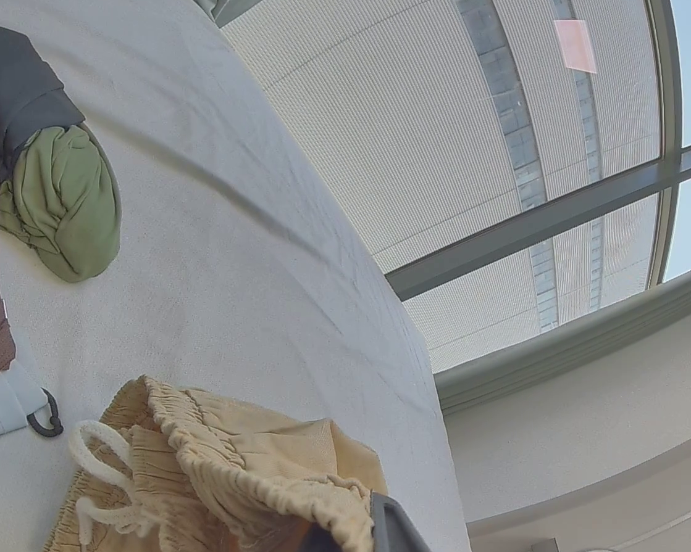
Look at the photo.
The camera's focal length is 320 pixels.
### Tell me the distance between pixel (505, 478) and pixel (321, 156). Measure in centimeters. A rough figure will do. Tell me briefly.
Roughly 204 cm.

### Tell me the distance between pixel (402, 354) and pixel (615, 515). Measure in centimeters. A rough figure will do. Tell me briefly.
Roughly 221 cm.

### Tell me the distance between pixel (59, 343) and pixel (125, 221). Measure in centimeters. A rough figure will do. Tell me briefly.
Roughly 14 cm.

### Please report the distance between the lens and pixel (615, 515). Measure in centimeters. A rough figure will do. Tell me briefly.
Around 140 cm.

